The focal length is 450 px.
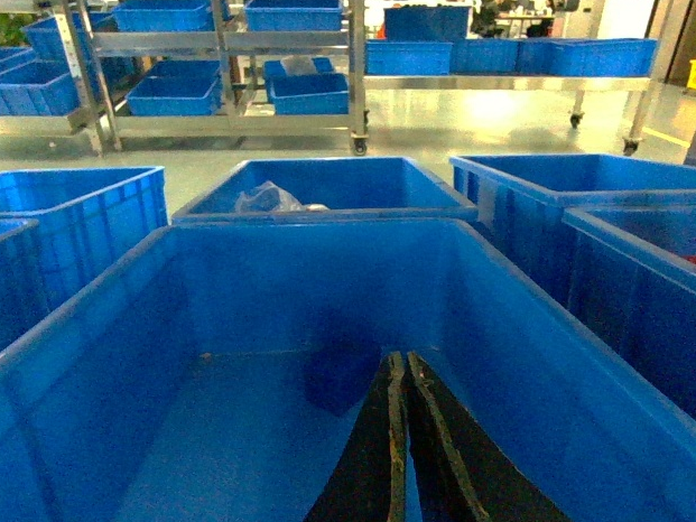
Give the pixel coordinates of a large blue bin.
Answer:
[126,329]

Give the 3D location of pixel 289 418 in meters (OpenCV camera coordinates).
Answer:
(-0.055, 0.150, 0.425)

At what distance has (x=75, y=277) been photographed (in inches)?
24.12

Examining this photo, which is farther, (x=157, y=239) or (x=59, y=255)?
(x=59, y=255)

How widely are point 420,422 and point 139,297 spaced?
0.354m

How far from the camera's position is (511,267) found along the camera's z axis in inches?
13.58

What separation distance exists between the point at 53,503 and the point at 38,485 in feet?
0.064

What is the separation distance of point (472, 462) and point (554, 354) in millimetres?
224

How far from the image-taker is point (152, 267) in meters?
0.414

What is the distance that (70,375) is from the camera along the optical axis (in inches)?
10.95

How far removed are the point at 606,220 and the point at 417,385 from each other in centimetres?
50.5

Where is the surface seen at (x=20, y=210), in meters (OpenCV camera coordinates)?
(-0.668, -0.104, 0.941)

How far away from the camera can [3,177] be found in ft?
2.957

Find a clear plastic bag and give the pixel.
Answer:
(267,198)

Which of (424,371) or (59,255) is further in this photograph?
(59,255)

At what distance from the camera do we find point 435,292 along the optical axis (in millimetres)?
498

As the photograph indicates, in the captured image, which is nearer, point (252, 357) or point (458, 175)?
point (252, 357)

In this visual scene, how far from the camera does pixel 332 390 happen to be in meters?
0.417

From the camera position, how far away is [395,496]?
6.0 cm
